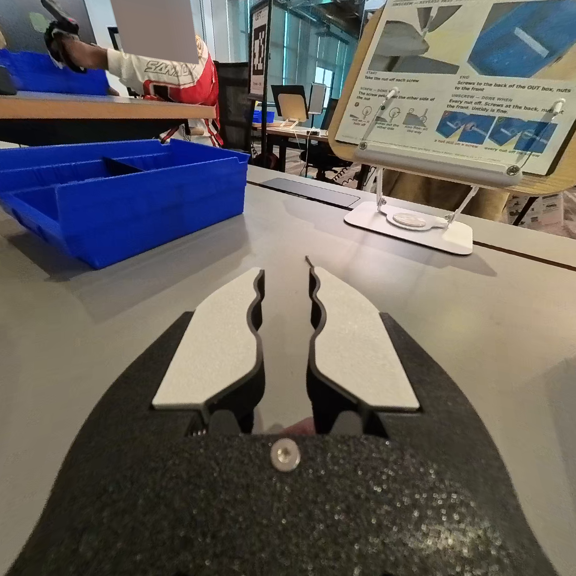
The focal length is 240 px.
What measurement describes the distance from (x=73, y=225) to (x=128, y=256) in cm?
7.3

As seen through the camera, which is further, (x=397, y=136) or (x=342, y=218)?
(x=342, y=218)

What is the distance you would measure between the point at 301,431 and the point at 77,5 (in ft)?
15.127

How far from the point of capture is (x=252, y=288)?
0.349ft

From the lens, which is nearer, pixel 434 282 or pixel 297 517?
pixel 297 517

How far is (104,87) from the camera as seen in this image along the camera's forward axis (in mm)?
941

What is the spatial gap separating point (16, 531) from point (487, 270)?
52.1 cm

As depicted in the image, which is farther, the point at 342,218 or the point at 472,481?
the point at 342,218

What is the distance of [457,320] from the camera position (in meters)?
0.269

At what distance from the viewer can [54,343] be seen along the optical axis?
0.208 metres

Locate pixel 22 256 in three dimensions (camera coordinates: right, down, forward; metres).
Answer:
(-0.336, -0.039, 0.306)

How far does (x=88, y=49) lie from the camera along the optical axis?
0.737 metres

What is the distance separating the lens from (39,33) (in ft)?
8.124

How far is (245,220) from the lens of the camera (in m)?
0.447

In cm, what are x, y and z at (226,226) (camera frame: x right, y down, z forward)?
(-10.6, -10.7, 42.0)

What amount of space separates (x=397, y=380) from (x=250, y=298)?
2.39 inches

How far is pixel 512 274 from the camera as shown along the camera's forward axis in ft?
1.177
